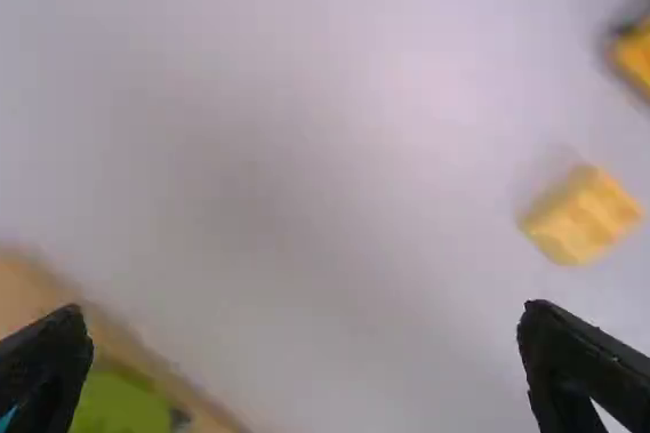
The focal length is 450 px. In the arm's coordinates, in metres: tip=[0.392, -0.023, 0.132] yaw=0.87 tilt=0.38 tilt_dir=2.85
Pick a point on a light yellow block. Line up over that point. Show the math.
Light yellow block: pixel (584, 215)
Going straight down, the gripper lands at: (348, 195)
Gap right in the picture ≈ 0.128 m
Gap up in the picture ≈ -0.009 m
Picture right, in the arm's axes = (cos(yaw), sin(yaw)) = (cos(0.87), sin(0.87)) = (0.645, 0.764)
Picture up, in the arm's axes = (-sin(yaw), cos(yaw)) = (-0.764, 0.645)
Move = gap right * picture right + gap up * picture up = 0.128 * (0.645, 0.764) + (-0.009) * (-0.764, 0.645) = (0.089, 0.092) m
New position = tip + move = (0.392, -0.023) + (0.089, 0.092) = (0.481, 0.069) m
Distance to move = sqrt(0.089^2 + 0.092^2) = 0.128 m
Lined up to begin with (within 0.02 m)? 0.128 >= 0.02, so no
